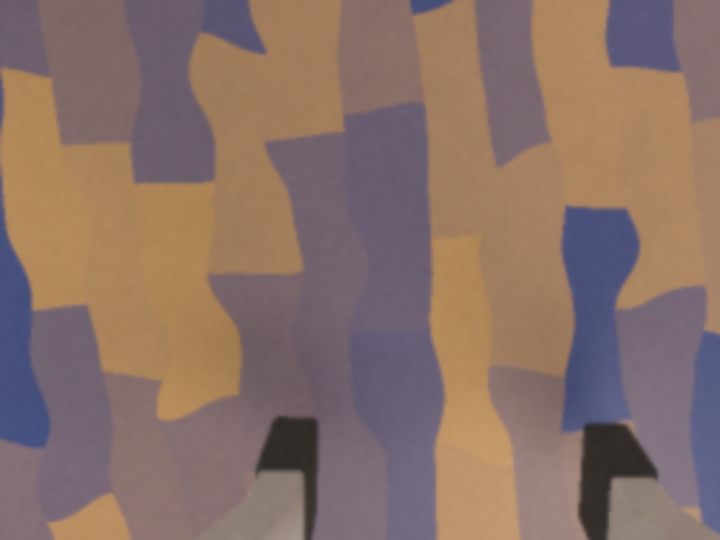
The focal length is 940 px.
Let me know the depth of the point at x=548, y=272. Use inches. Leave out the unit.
6
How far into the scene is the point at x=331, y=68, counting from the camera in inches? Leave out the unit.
6
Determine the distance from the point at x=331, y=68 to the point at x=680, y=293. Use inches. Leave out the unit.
3
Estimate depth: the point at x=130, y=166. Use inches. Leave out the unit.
6
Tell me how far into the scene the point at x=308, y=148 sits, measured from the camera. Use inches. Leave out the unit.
6
